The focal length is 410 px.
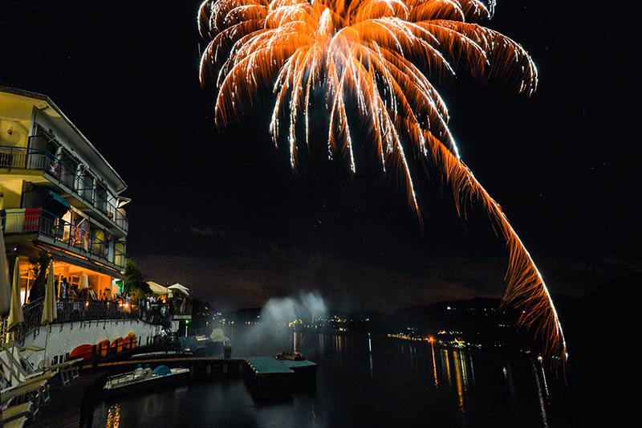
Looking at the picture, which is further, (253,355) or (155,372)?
(253,355)

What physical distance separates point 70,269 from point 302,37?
26845 mm

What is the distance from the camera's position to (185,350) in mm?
46062

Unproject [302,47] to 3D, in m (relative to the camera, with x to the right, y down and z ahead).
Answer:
(-0.74, -6.80, 16.91)

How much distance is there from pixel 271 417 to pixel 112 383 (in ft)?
33.5

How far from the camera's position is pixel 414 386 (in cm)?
4859

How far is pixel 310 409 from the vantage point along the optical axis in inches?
1168

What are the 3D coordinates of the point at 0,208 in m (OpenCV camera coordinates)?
(-18.36, -0.32, 23.66)

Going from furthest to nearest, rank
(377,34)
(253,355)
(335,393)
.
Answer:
(253,355) → (335,393) → (377,34)

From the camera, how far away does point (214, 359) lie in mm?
37625

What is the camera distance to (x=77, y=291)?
32094 millimetres

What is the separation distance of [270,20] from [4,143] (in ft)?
60.6

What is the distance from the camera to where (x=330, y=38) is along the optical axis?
15695mm

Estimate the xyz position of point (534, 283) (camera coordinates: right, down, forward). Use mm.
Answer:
(6652, 2155, 12898)

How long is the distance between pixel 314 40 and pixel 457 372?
6258cm

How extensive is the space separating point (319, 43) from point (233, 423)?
2206 centimetres

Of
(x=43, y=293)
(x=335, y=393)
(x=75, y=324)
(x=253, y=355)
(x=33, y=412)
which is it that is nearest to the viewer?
(x=33, y=412)

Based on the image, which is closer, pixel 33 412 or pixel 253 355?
pixel 33 412

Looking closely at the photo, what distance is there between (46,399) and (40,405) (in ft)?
2.69

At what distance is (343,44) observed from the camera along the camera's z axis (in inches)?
623

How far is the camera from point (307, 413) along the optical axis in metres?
28.8

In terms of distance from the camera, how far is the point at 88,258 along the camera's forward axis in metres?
31.2

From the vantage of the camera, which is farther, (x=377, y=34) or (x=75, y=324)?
(x=75, y=324)
